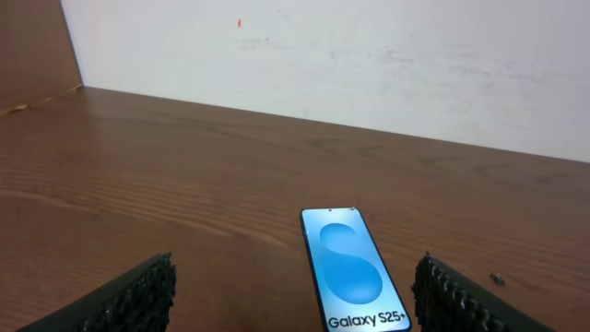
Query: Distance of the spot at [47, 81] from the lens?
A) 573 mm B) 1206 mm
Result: A) 573 mm
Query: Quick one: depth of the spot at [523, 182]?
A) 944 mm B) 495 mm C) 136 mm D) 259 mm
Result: B) 495 mm
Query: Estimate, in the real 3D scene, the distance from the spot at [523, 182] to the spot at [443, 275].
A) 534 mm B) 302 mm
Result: A) 534 mm
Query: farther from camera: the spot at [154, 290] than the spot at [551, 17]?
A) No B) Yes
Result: A) No
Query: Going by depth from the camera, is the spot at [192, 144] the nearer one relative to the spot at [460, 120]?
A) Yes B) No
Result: A) Yes
